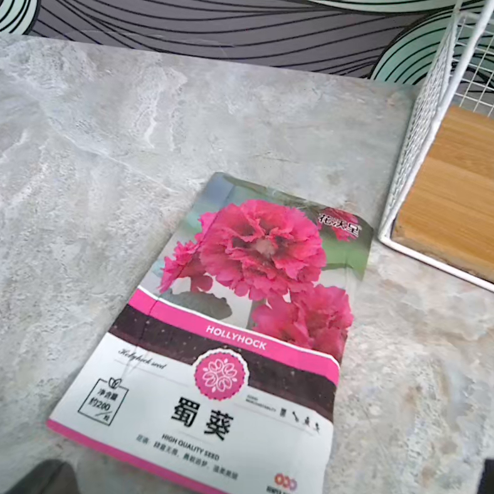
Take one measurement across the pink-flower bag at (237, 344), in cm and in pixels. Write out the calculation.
Real span ≈ 16.9 cm
Edges: (178, 484), (299, 198)
Span in pixels = √((299 − 178)² + (484 − 198)²) = 311 px
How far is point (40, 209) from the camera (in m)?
0.24
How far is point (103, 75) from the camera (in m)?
0.34
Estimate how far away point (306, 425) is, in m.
0.18
